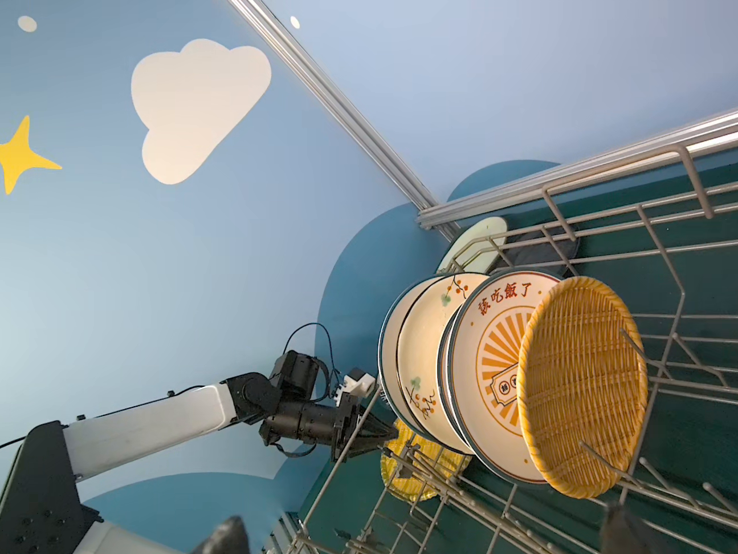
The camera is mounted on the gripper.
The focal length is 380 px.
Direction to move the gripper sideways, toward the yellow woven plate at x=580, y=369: right.
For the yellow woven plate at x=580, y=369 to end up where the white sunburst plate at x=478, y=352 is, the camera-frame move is 8.8 cm to the left, 1.2 cm up and 2.8 cm forward.
